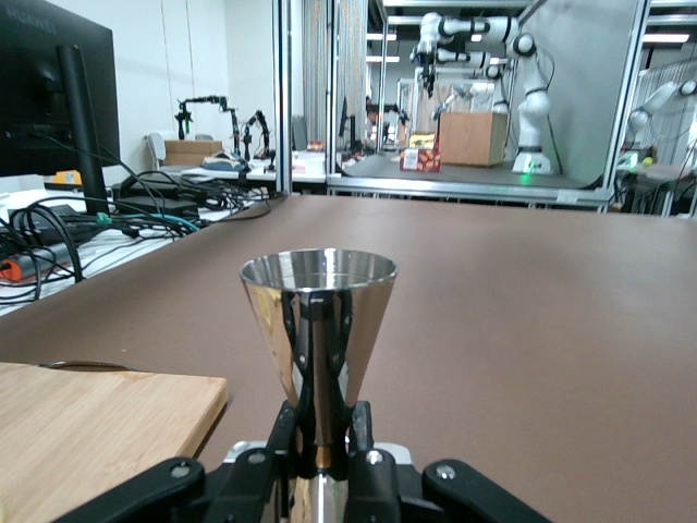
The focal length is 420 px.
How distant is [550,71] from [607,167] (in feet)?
2.644

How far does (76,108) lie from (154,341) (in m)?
0.641

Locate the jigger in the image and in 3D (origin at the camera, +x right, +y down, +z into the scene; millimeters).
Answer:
[317,327], at (-9, 16, 107)

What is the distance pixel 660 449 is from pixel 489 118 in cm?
260.0

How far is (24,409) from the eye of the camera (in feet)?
0.901

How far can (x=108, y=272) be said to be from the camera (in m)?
0.588

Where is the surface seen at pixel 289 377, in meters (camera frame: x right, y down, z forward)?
(-0.018, 0.031, 0.119)

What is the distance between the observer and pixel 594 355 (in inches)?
15.87

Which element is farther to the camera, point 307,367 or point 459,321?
point 459,321

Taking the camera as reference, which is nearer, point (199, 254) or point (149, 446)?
point (149, 446)

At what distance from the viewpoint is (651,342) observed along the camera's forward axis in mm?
432

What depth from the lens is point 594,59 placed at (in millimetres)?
2017

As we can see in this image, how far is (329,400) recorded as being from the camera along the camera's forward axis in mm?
120

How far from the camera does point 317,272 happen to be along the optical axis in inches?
5.56

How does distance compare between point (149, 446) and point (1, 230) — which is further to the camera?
point (1, 230)

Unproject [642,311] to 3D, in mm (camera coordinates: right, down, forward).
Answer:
(354, 55, 511)

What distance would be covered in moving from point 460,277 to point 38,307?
52.9cm

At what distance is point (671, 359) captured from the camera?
40.1 centimetres
